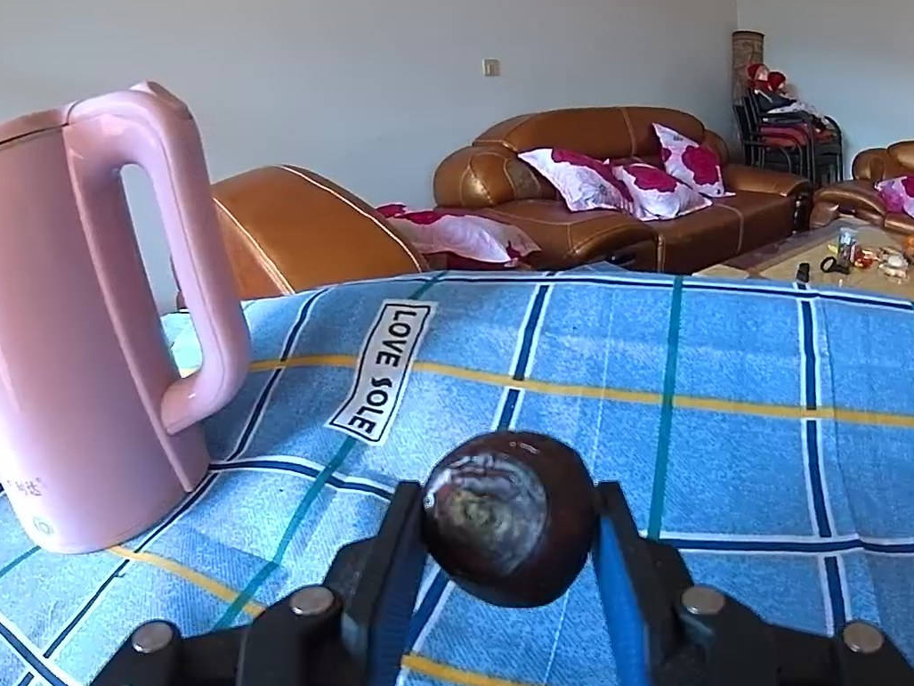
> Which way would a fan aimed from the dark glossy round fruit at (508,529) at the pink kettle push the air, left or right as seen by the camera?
left
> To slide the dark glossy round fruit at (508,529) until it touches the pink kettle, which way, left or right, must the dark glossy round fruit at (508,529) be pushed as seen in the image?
left
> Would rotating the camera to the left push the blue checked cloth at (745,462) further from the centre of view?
yes
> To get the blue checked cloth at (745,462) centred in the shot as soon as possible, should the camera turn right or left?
right
